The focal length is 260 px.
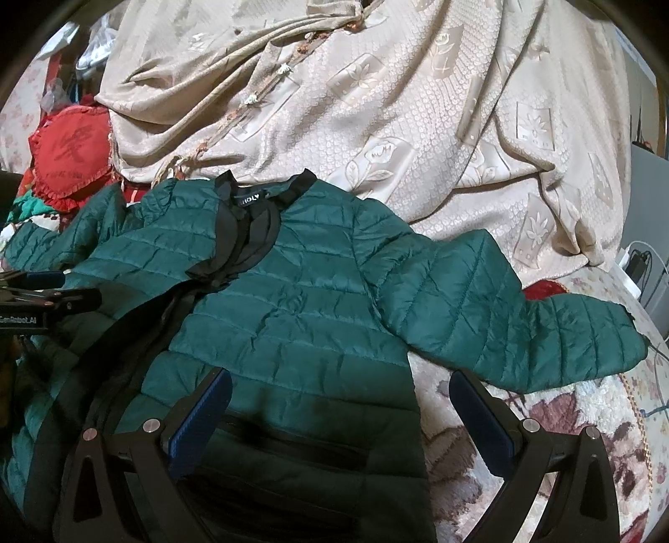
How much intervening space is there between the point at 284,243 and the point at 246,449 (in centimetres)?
26.4

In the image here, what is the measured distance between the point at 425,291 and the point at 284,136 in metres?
0.377

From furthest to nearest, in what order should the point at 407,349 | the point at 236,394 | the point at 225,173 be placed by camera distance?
the point at 225,173
the point at 407,349
the point at 236,394

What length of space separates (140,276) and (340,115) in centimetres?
41.2

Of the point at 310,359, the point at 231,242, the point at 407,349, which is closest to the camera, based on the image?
the point at 310,359

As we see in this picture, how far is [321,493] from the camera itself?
114 millimetres

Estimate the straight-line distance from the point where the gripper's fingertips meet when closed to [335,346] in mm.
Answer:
86

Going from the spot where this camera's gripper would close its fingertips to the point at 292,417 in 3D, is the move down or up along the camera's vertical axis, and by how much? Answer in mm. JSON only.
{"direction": "down", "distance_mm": 45}

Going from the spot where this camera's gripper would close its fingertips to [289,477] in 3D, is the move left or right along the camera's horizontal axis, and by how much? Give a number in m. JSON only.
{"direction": "left", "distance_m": 0.028}

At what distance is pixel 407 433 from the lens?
157 mm

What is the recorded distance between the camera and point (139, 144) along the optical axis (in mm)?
389

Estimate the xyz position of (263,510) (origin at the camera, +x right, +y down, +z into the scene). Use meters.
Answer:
(-0.040, 0.118, 0.099)

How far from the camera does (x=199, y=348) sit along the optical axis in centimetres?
17.9

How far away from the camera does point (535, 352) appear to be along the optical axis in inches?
9.42

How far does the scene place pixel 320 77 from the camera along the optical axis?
357 millimetres

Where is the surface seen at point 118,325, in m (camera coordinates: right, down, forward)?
(-0.178, 0.025, 0.153)

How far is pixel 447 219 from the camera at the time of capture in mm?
375

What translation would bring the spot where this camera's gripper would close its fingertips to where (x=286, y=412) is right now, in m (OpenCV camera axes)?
(-0.034, 0.042, 0.028)

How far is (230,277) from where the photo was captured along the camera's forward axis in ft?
0.906

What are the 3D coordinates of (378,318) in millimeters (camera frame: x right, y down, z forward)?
(42, 24, 256)

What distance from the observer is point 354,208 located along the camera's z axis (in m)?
0.374

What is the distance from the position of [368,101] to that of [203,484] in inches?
21.02

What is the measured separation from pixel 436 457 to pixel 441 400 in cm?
6.0

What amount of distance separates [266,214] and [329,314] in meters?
0.199

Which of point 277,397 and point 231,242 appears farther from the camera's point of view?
point 231,242

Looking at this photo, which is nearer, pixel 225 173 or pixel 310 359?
pixel 310 359
